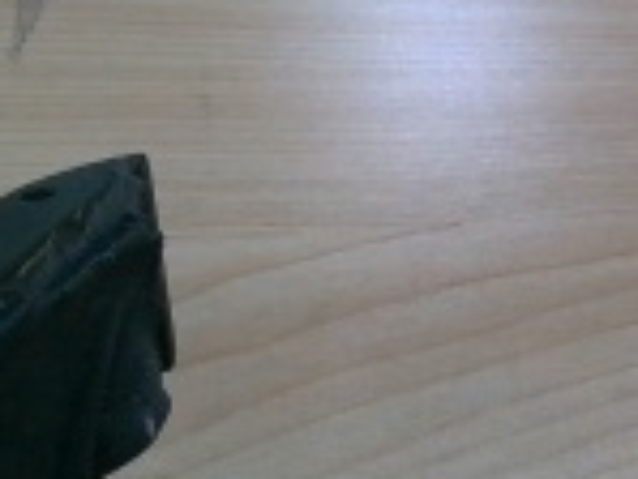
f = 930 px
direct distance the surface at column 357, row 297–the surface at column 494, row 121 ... 0.06 m
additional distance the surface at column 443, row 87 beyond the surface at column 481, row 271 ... 0.04 m
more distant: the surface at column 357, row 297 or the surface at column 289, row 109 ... the surface at column 289, row 109
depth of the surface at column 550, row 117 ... 0.19 m
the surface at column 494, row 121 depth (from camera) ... 0.19 m
